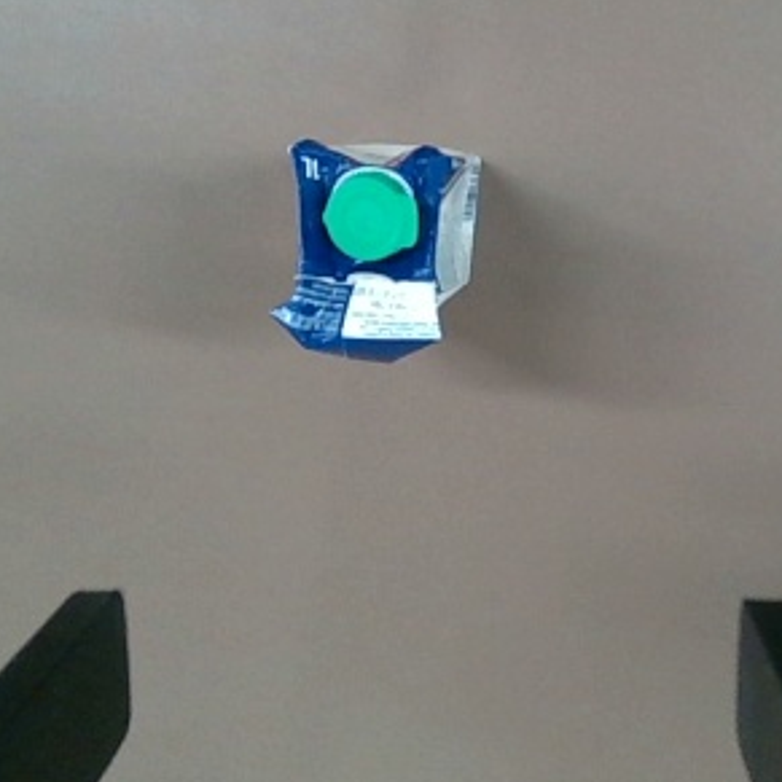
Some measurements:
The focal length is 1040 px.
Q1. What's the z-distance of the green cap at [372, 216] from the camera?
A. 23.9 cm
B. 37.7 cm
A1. B

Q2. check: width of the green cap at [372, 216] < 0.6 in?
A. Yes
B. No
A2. B

